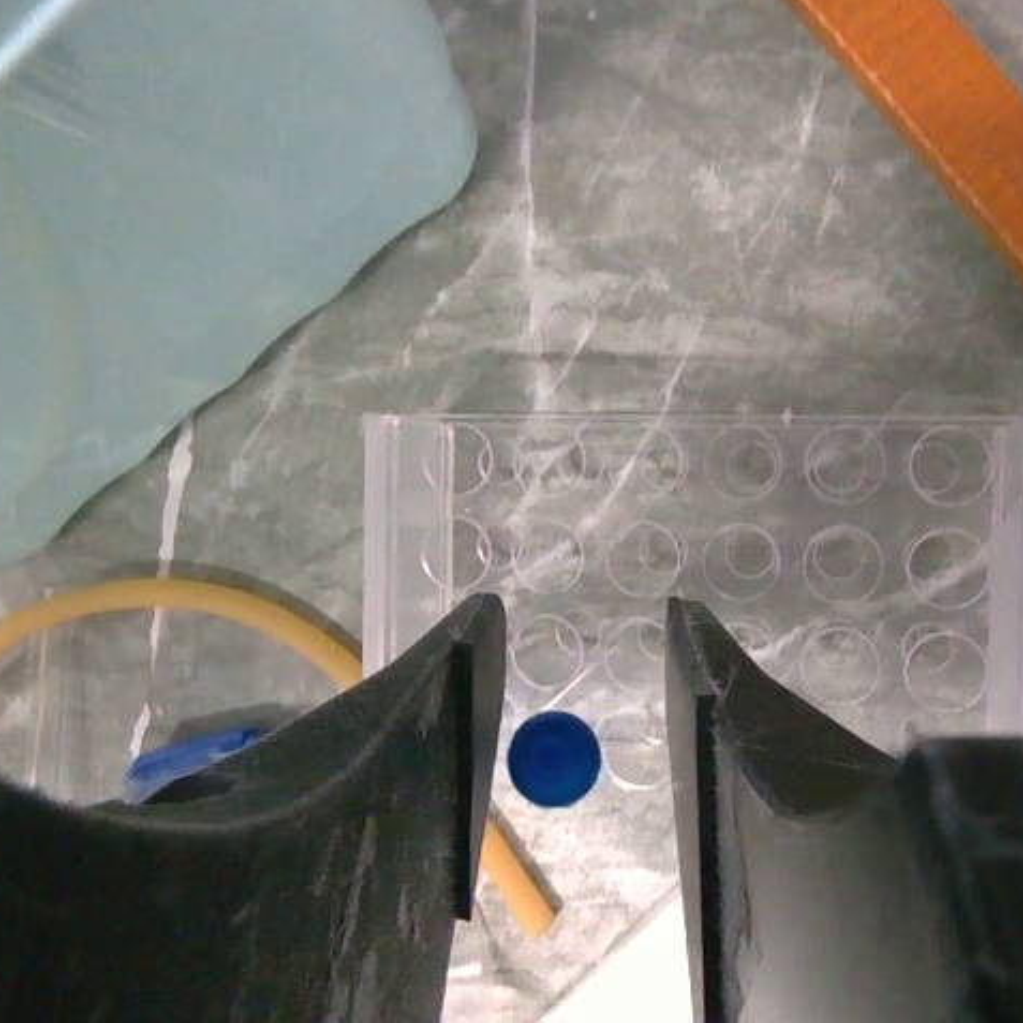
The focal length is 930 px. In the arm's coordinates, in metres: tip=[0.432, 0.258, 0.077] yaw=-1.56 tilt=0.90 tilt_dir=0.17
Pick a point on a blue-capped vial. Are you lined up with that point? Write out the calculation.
Blue-capped vial: pixel (552, 760)
Spot straight below the gripper: (651, 589)
Error right in the image: about -0.003 m
Error up in the image: about -0.021 m
Image right, in the arm's axes = (cos(yaw), sin(yaw)) = (cos(-1.56), sin(-1.56)) = (0.011, -1.000)
Image up, in the arm's axes = (-sin(yaw), cos(yaw)) = (1.000, 0.011)
Move = error right * image right + error up * image up = -0.003 * (0.011, -1.000) + (-0.021) * (1.000, 0.011) = (-0.021, 0.003) m
Goal = tip + move = (0.432, 0.258) + (-0.021, 0.003) = (0.411, 0.261) m
Length of the move = sqrt((-0.021)^2 + 0.003^2) = 0.021 m
Lined up (within 0.02 m)? 0.021 >= 0.02, so no
